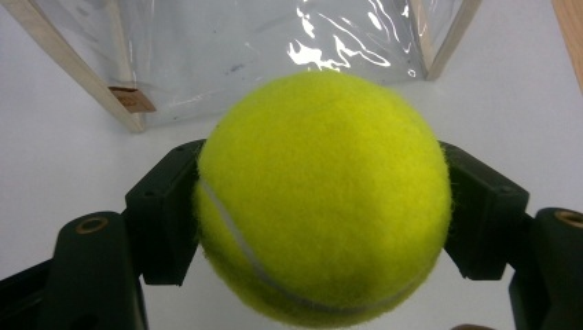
How far off is point (414, 275) from whoever took this picture in inches? Leave out the unit. 2.7
Which sits in front relative to the camera, the ball @ (323, 200) or point (57, 125)? ball @ (323, 200)
What depth would a depth sensor at the camera report for point (296, 164) in inches? Leave out the unit. 2.7
